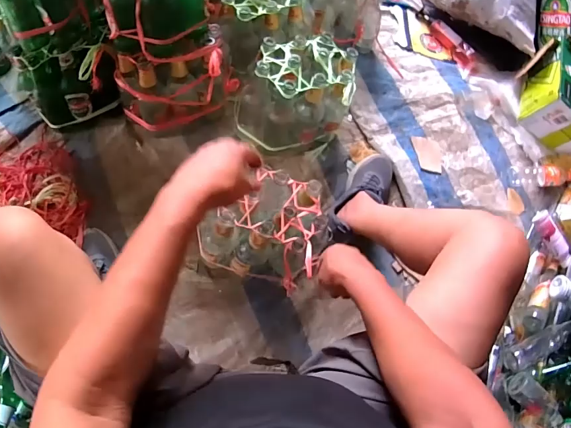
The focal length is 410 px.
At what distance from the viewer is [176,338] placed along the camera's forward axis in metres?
0.841

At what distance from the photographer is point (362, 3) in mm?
947

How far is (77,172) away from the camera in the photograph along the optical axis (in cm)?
90.4

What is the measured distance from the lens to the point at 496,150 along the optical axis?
1.115 metres

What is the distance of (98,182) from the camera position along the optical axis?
885mm

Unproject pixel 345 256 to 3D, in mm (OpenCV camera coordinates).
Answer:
(86, 61, 581)

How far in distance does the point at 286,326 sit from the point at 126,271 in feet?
1.869

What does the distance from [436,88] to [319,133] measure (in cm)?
44.6

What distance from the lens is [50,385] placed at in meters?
0.291

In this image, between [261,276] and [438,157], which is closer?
[261,276]

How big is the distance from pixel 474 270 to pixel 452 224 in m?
0.110

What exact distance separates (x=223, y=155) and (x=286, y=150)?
20.75 inches

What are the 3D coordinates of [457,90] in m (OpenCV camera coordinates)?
(0.543, -0.392, 1.155)

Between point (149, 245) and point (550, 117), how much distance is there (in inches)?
44.95

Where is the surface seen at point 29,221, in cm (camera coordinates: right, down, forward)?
(-26.2, 0.4, 36.0)

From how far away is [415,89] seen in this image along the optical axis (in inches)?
43.92

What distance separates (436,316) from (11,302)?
19.49 inches

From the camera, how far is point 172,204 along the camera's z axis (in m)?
0.414

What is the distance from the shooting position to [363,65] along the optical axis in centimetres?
109.5
